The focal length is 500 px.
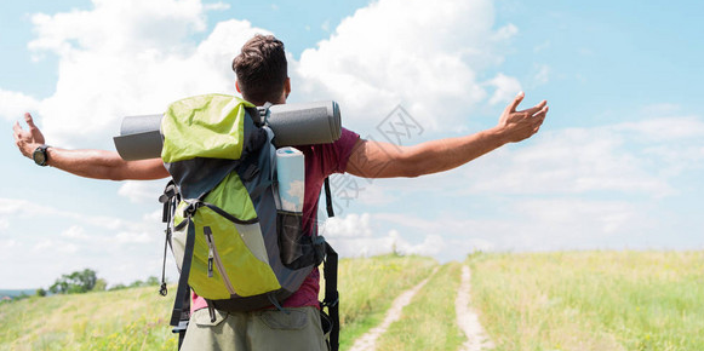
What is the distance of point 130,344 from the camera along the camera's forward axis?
19.7 ft

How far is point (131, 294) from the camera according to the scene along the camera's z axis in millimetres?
20970

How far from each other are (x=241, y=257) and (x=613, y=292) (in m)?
10.7

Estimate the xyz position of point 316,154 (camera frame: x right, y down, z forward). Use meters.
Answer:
(-0.20, -0.12, 2.76)

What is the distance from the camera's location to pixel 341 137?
2836mm

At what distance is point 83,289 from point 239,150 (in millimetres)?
31544

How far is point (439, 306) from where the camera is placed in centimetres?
1181

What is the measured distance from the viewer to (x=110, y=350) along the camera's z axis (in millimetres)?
5752

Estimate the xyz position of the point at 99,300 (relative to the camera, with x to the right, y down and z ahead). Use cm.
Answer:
(-1110, 552, 2190)

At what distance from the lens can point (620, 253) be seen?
21.7 m

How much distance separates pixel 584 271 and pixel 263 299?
568 inches

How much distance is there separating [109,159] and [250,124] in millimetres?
1524

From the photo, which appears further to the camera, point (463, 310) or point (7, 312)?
point (7, 312)

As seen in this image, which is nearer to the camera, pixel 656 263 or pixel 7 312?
pixel 656 263

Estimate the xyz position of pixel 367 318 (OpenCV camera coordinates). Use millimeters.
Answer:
(328, 3005, 10390)

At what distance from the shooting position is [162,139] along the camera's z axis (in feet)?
9.02

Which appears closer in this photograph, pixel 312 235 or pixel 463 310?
pixel 312 235

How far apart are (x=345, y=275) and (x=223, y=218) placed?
11608 mm

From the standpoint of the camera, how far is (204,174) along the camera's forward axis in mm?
2401

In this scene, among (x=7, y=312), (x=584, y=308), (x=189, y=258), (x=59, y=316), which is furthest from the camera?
(x=7, y=312)

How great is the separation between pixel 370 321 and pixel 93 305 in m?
14.9

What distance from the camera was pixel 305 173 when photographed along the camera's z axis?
2.70 meters

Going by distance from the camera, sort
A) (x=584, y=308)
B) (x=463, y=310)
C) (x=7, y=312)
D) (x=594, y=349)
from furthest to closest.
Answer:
(x=7, y=312), (x=463, y=310), (x=584, y=308), (x=594, y=349)
